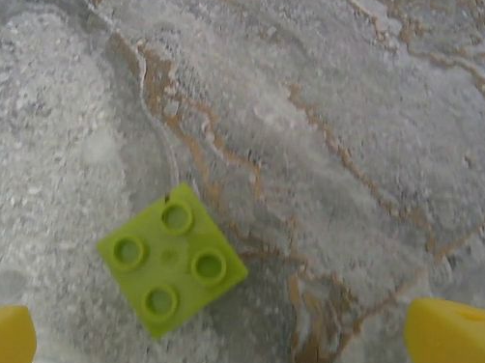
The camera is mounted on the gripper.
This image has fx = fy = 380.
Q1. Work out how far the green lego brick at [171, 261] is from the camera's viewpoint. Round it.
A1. 0.10 meters.

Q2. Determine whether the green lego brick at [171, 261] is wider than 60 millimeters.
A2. No.

